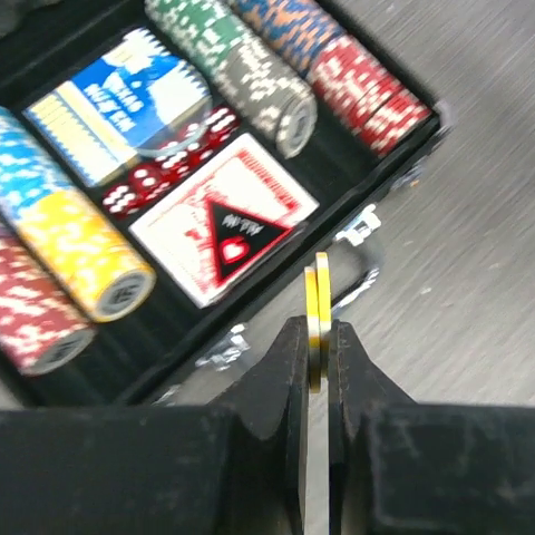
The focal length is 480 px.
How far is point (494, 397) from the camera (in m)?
0.303
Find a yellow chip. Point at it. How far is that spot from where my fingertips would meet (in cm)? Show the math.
Where the fingertips would meet: pixel (313, 328), depth: about 14.9 cm
Yellow chip: pixel (86, 253), depth: about 25.3 cm
Forward = object depth - fingertip depth = 25.3 - 14.9 = 10.4 cm
Right of the fingertips: about -12.2 cm
Down from the fingertips: about -2.6 cm
Straight-line distance = sqrt(forward^2 + right^2 + down^2) = sqrt(10.4^2 + (-12.2)^2 + (-2.6)^2) = 16.2 cm
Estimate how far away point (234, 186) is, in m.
0.288
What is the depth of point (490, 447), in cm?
3.2
